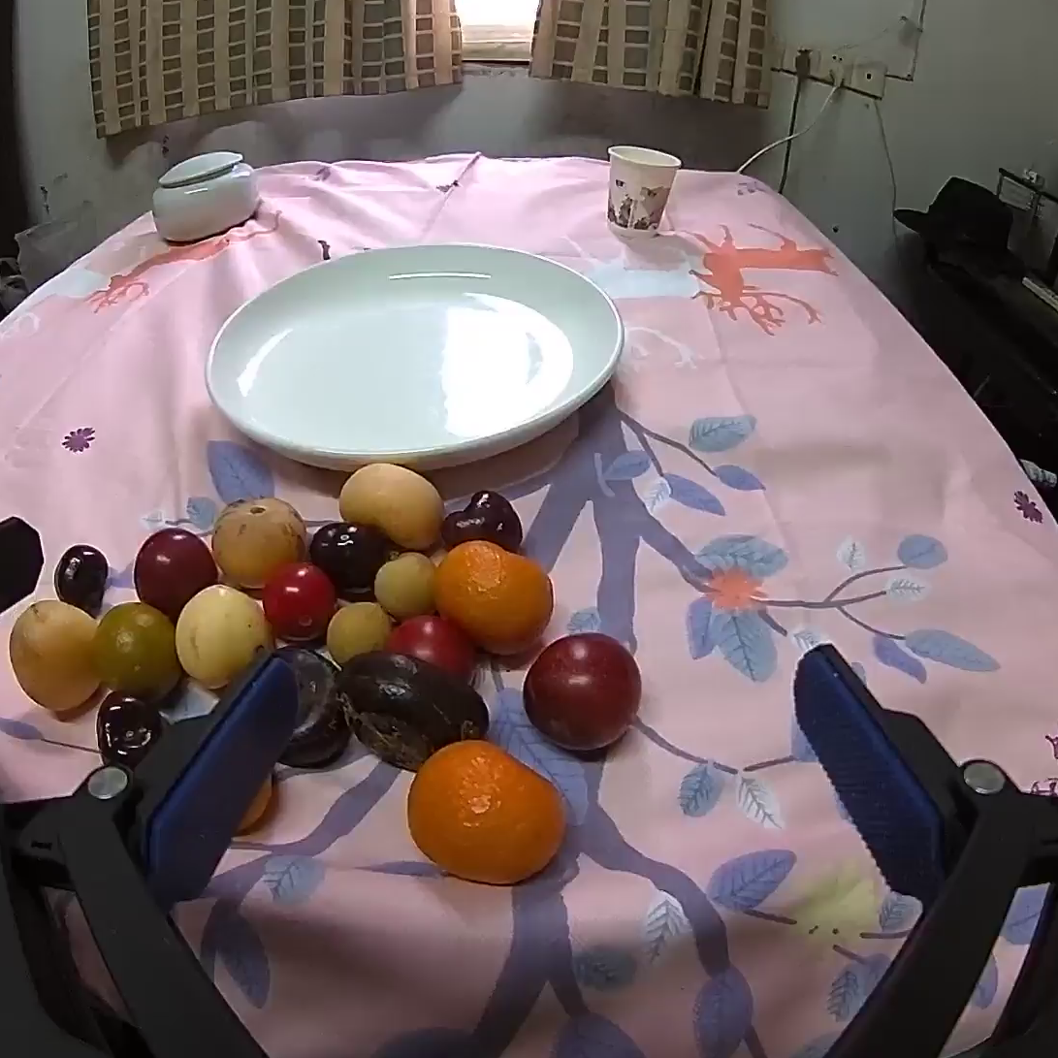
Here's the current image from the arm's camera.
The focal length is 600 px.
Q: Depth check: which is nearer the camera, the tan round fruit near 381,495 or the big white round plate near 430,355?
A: the tan round fruit
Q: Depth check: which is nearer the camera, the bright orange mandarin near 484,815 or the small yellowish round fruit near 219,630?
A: the bright orange mandarin
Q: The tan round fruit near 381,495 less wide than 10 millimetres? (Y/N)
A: N
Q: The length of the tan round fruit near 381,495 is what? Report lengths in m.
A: 0.045 metres
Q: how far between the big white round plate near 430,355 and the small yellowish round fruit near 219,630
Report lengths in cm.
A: 23.1 centimetres
